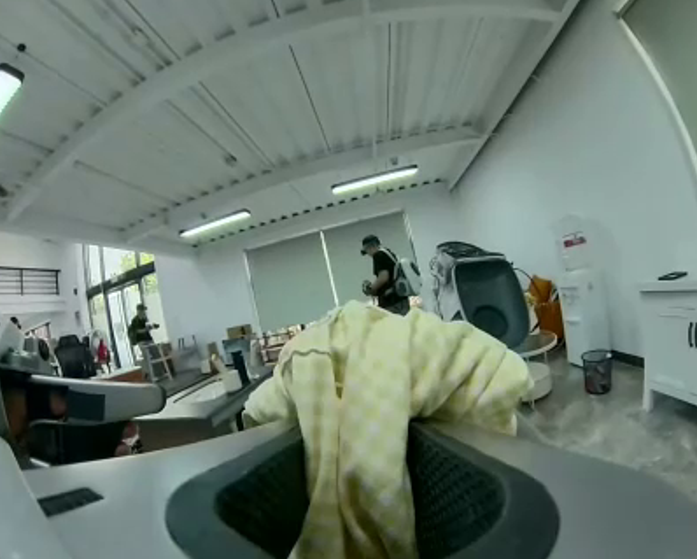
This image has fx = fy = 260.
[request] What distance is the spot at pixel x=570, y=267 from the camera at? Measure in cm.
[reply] 179.4 cm
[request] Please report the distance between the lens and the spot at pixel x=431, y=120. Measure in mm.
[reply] 2730 mm
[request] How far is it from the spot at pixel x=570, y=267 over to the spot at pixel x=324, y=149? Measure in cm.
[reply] 286.4 cm
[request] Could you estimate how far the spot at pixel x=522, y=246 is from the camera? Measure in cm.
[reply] 276.9 cm
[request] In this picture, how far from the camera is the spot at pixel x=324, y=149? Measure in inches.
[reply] 119.3 in
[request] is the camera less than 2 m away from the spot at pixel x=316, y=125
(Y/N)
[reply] N
